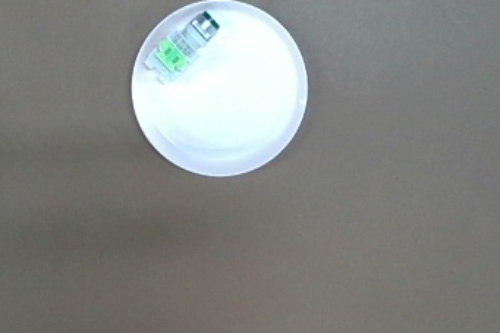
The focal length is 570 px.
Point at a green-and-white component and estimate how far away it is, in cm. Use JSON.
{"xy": [176, 53], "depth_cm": 57.6}
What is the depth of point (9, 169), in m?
0.62
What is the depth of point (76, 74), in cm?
60.8
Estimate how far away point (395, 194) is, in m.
0.63
